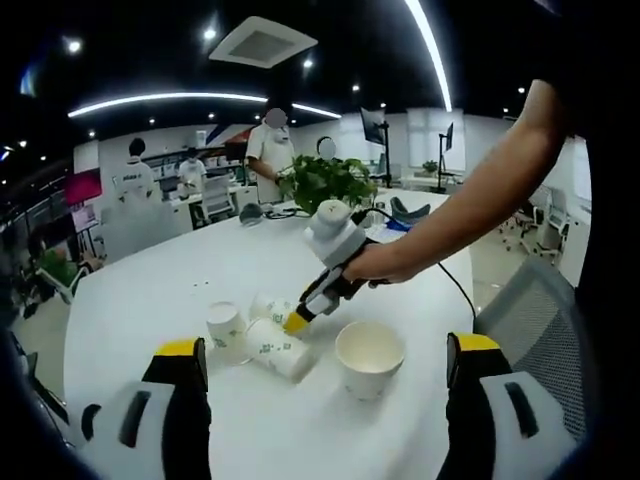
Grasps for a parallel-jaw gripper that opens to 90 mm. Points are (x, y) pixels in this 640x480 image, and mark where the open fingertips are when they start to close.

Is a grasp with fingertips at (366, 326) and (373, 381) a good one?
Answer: No

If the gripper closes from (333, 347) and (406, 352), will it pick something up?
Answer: Yes

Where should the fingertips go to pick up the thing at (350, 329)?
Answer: [[329, 357], [408, 365]]

